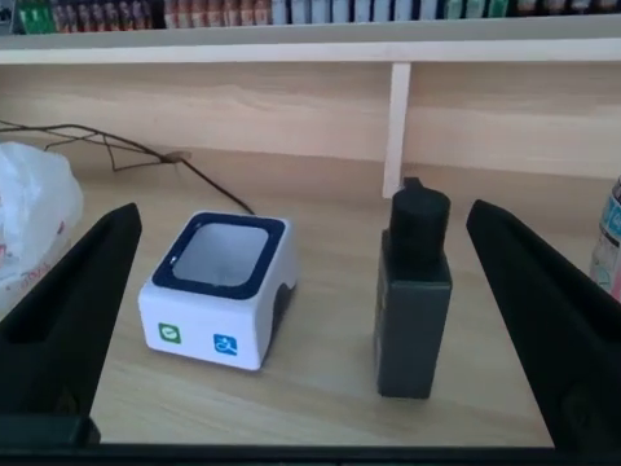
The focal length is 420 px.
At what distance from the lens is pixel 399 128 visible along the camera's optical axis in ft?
1.551

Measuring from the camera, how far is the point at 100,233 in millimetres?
100

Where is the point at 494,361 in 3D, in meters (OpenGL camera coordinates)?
(0.134, -0.094, -0.319)

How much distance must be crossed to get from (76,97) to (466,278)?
25.24 inches

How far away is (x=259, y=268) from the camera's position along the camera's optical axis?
0.316 meters

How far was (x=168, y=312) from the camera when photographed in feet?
0.986

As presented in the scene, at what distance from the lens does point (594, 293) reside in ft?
0.287

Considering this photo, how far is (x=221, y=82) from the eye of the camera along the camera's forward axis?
1.942 ft

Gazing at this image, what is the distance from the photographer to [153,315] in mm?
305

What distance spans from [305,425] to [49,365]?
0.771ft

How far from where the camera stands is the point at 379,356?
0.276 m

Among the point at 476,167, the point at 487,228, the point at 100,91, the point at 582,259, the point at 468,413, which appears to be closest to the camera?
the point at 487,228

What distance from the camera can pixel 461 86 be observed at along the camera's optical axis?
505 millimetres

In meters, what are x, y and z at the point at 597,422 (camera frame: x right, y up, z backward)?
(0.048, -0.032, -0.076)

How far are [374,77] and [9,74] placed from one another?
60.0cm

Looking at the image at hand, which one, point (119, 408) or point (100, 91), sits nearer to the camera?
point (119, 408)

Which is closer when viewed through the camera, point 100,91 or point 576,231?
point 576,231

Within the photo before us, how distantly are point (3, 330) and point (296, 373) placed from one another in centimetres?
25.7

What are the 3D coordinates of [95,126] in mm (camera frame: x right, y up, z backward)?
(-361, 180, -682)

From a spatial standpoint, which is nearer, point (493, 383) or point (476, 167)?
point (493, 383)

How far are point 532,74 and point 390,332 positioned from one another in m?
0.380

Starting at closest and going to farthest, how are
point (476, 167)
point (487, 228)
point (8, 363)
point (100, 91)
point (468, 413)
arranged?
point (8, 363), point (487, 228), point (468, 413), point (476, 167), point (100, 91)

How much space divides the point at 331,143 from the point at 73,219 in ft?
1.144
